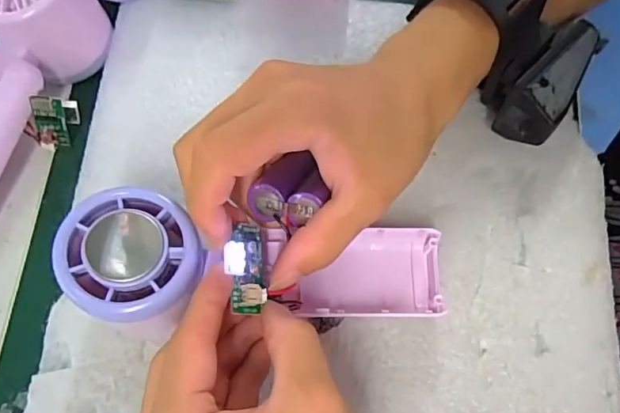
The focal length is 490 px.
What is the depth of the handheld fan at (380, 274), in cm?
21.2
